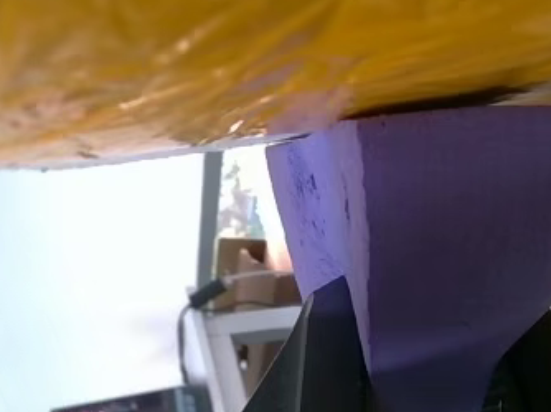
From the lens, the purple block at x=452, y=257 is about 6.0 centimetres away.
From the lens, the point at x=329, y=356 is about 6.5 centimetres away.
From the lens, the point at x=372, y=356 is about 6.5 centimetres away.
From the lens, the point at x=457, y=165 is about 5.7 centimetres away.
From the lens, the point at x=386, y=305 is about 6.2 centimetres away.
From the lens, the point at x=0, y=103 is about 5.7 centimetres away.
